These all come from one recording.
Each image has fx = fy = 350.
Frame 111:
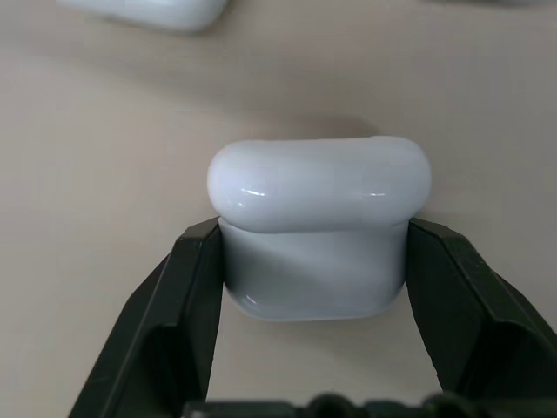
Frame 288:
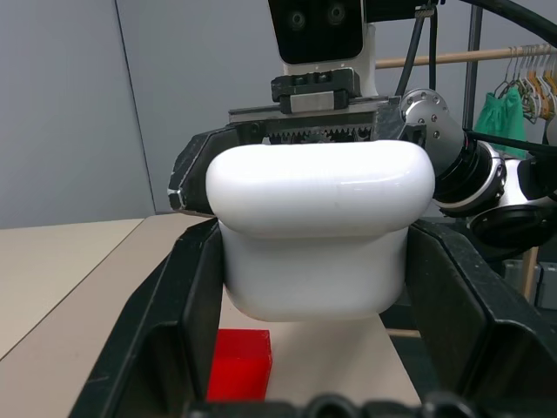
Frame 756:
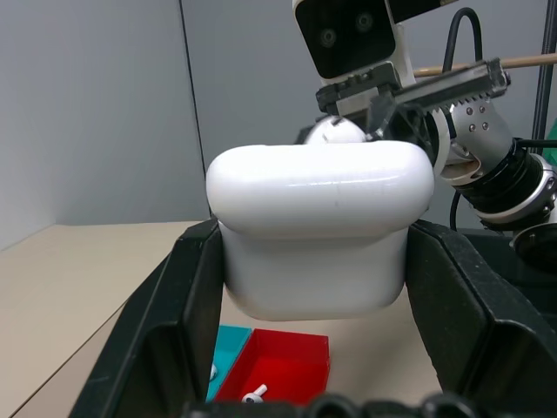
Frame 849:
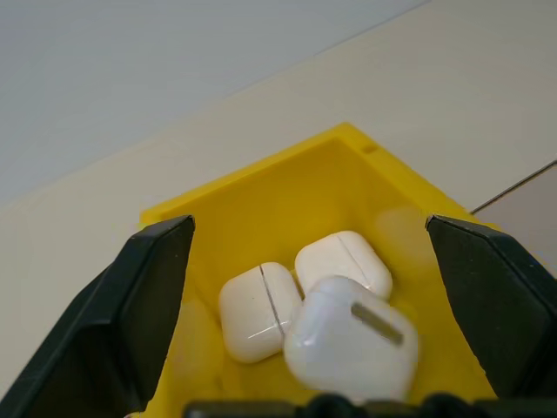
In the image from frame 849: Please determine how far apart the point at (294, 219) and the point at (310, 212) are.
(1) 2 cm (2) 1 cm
2
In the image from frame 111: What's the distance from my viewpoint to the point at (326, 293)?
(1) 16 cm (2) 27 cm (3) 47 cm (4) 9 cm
4
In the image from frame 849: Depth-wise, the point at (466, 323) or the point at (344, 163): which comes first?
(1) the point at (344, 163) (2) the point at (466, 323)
2
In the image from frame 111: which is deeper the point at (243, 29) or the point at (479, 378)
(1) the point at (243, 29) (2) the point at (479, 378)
1
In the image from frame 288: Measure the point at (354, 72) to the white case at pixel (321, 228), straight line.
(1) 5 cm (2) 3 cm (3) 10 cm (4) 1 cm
3
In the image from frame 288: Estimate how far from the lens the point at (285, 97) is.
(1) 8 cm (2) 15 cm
2
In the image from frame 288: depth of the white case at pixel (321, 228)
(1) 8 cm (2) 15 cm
1
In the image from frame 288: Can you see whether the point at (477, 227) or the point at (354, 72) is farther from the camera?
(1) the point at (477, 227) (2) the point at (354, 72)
1
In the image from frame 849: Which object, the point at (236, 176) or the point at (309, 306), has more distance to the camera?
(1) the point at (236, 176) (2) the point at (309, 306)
1
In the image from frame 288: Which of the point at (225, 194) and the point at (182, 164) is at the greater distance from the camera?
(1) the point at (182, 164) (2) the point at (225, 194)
1
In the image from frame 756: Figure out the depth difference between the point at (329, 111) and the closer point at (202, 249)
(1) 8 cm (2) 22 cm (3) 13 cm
1
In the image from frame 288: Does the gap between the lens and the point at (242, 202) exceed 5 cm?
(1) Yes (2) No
1
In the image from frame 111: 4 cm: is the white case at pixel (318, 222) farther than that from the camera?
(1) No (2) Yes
2
